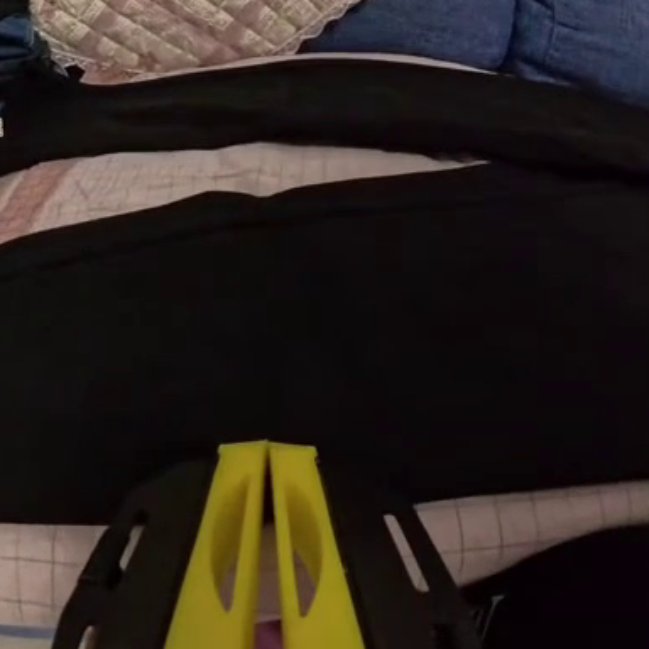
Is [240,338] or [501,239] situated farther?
[501,239]

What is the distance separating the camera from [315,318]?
33.7cm

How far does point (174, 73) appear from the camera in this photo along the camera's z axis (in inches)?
32.43

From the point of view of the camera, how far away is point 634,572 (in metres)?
0.219

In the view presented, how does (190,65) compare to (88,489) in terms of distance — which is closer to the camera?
(88,489)

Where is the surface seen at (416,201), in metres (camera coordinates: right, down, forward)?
(0.089, -0.120, 0.462)

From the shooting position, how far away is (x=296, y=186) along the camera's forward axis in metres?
0.498

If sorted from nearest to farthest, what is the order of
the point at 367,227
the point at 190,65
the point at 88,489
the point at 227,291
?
the point at 88,489
the point at 227,291
the point at 367,227
the point at 190,65

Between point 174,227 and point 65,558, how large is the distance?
0.290 metres

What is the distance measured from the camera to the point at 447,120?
598 millimetres

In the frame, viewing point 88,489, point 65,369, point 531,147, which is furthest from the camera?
point 531,147

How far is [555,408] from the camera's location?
29.6 centimetres

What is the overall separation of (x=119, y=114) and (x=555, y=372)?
681mm

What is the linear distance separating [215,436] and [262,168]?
14.12 inches

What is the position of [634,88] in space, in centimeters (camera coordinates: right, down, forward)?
(67.5, -55.5, 89.2)

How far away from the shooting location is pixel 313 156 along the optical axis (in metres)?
0.556

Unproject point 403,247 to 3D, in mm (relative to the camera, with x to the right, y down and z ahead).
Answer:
(66, -66, 403)

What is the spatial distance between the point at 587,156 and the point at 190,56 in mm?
699

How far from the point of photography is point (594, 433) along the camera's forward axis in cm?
28.6

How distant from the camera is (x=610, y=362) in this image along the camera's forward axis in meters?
0.329

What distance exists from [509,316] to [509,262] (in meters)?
0.069

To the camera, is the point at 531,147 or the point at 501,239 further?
the point at 531,147

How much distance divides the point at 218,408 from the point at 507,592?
0.214 metres
